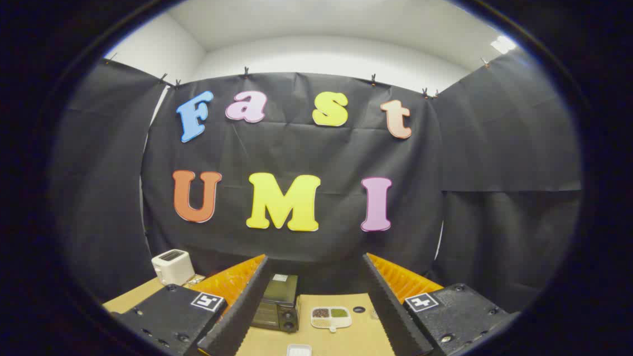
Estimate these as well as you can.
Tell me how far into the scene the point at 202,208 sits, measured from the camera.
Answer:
Maybe 0.790 metres.
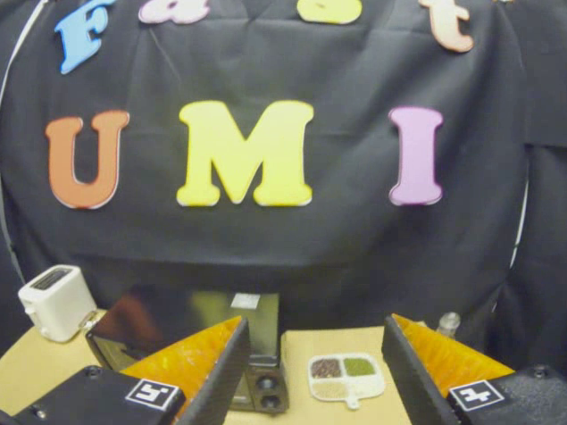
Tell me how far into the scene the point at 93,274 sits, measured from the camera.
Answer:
Maybe 0.736 metres.
